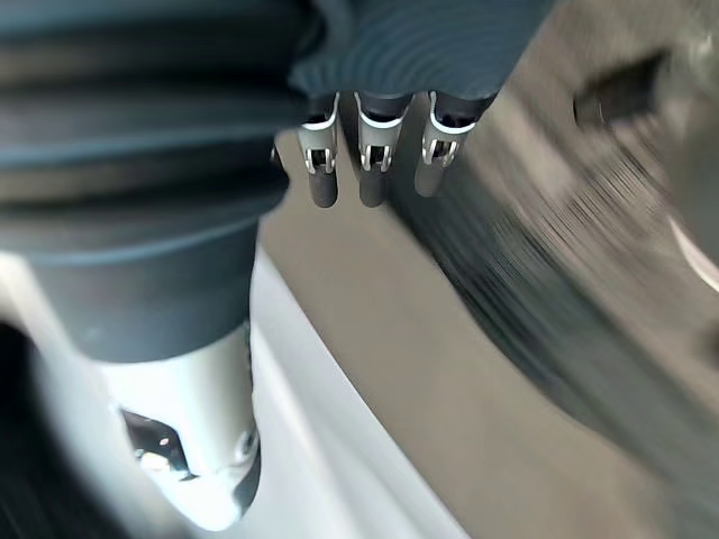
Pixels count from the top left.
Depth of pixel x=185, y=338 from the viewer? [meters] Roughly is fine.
0.07 meters

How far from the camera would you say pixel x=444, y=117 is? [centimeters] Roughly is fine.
12 centimeters

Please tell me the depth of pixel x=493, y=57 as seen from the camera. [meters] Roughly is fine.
0.07 meters

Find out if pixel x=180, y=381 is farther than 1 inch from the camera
yes

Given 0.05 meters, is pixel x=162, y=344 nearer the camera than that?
no

